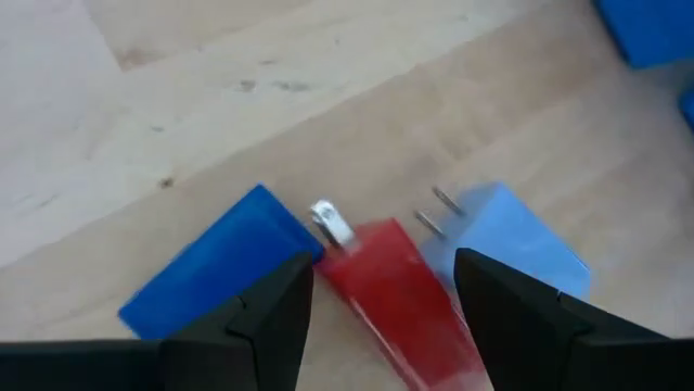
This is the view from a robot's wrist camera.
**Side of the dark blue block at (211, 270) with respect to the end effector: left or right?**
Left!

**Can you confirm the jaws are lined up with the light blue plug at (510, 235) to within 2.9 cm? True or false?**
False

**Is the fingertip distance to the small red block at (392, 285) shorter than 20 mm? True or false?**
True

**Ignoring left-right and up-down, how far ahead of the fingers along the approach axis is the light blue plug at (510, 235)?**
Roughly 21 mm ahead of the tips.

